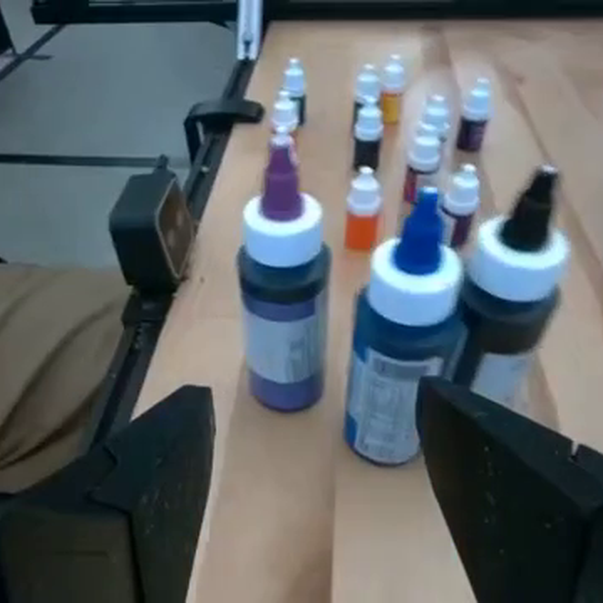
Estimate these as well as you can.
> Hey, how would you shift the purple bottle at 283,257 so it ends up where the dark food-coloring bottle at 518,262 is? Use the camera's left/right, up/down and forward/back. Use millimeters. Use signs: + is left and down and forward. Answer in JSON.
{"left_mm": -70, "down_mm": 3, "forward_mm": -21}
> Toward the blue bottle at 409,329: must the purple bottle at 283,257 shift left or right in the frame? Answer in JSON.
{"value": "right"}
